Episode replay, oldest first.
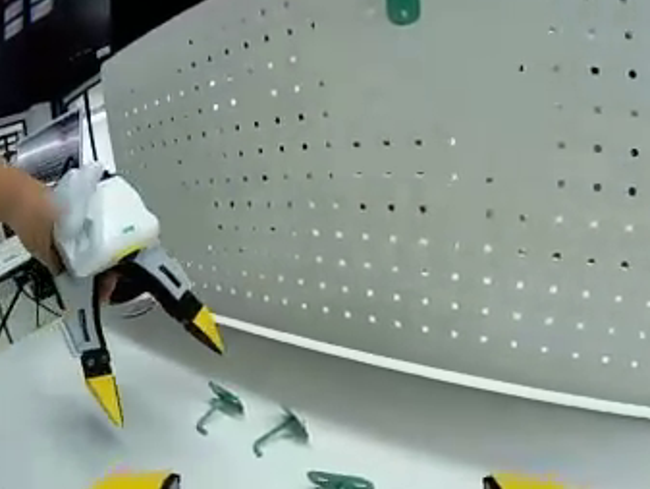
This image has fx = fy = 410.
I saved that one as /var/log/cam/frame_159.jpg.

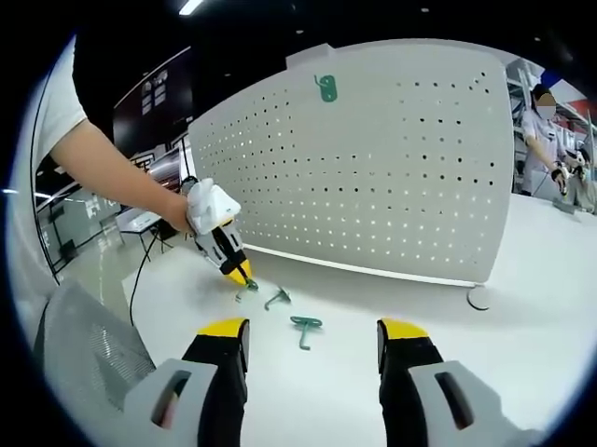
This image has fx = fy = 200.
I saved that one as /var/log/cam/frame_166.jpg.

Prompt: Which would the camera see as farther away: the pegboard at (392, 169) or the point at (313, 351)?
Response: pegboard at (392, 169)

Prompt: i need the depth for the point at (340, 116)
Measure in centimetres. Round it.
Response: 25

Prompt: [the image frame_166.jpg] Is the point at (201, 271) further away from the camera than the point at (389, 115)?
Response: Yes.

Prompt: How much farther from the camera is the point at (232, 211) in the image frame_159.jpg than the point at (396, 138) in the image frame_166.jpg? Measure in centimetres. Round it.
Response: 19

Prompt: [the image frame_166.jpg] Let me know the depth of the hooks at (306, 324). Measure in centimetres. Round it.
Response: 25

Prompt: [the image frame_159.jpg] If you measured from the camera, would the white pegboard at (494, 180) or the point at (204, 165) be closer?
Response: white pegboard at (494, 180)

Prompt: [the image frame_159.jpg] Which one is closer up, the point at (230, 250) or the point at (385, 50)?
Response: point at (385, 50)

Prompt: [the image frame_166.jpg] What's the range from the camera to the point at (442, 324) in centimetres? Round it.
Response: 20

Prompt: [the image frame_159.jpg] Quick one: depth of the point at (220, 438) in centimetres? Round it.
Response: 30

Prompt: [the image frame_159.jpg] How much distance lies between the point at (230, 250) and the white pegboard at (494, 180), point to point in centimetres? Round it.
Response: 29

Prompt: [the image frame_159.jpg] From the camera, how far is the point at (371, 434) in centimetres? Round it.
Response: 29

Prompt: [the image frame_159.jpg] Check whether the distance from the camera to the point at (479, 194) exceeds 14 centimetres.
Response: Yes.

